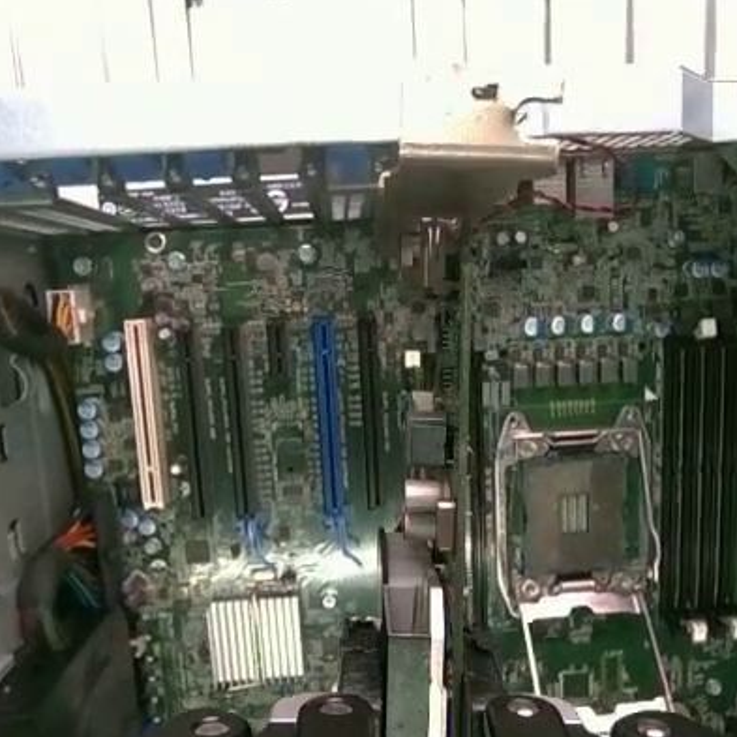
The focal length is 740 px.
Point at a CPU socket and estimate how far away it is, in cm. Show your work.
Location: (576, 535)
Endpoints: (571, 431), (580, 607)
Apparent size = √((580 - 571)² + (607 - 431)²) = 176 px
True size ≈ 8.6 cm
Depth = focal length × true size / apparent size = 740 × 8.6 / 176 = 36.2 cm
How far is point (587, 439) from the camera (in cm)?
35.3
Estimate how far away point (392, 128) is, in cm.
18.3
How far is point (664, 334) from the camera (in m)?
0.340
